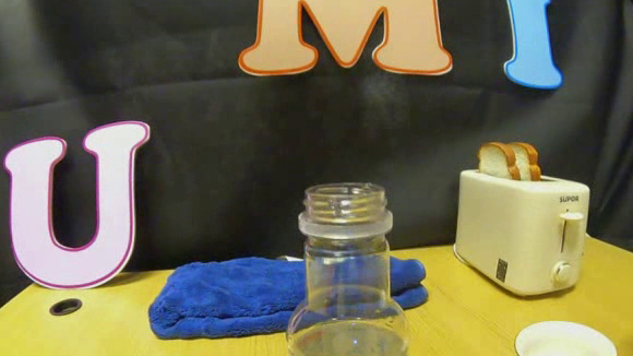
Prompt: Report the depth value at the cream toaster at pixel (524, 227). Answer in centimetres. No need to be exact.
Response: 35 centimetres.

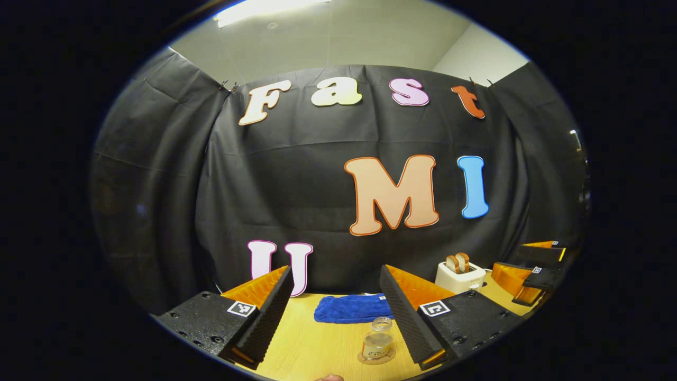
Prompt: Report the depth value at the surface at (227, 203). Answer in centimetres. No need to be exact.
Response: 64 centimetres.

